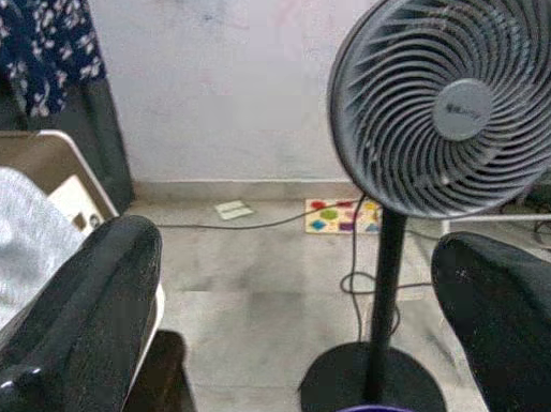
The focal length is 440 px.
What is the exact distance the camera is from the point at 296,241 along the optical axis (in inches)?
51.63

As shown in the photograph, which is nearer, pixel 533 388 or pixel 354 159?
pixel 533 388

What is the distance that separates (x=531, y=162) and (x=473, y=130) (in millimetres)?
82

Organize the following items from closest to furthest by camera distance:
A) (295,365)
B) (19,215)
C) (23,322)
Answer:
(23,322) < (19,215) < (295,365)

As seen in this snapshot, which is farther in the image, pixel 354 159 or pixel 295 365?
pixel 295 365

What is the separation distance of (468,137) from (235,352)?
2.372 ft

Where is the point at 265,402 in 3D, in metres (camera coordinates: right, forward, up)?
(-0.021, 0.886, -0.405)

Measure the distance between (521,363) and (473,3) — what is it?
441 mm

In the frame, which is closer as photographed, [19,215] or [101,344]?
[101,344]

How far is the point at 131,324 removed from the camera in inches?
3.26

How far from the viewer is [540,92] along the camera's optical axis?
0.459 m

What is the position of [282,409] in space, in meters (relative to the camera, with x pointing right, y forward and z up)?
(0.014, 0.876, -0.413)

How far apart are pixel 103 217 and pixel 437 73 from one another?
1.148 ft

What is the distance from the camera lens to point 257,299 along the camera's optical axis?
1.117 metres

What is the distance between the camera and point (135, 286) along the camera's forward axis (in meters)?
0.084

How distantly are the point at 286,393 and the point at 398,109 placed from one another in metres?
0.674

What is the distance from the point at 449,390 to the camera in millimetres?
899

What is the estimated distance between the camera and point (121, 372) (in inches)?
3.11

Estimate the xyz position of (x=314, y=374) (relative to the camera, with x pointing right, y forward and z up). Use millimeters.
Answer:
(82, 915, -355)

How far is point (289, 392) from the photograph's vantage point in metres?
0.905

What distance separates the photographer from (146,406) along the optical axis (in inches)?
17.42

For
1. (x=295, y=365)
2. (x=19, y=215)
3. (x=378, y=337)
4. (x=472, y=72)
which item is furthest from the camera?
(x=295, y=365)
